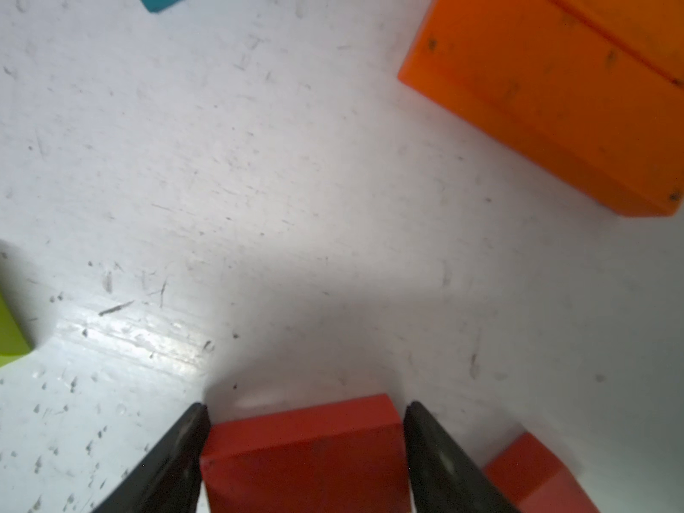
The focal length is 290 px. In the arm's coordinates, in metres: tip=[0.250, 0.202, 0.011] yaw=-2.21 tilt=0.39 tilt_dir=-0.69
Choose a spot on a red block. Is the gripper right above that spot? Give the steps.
Red block: pixel (304, 453)
Where the gripper would land: (309, 418)
Offset right in the picture ≈ -0.002 m
Offset up in the picture ≈ -0.001 m
Picture right, in the arm's axes = (cos(yaw), sin(yaw)) = (cos(-2.21), sin(-2.21)) = (-0.597, -0.803)
Picture up, in the arm's axes = (-sin(yaw), cos(yaw)) = (0.803, -0.597)
Move = offset right · picture right + offset up · picture up = -0.002 · (-0.597, -0.803) + (-0.001) · (0.803, -0.597) = (0.000, 0.002) m
New position = tip + move = (0.250, 0.202) + (0.000, 0.002) = (0.250, 0.204) m
Length of the move = √(0.000² + 0.002²) = 0.002 m
Lined up (within 0.02 m)? 0.002 < 0.02, so yes
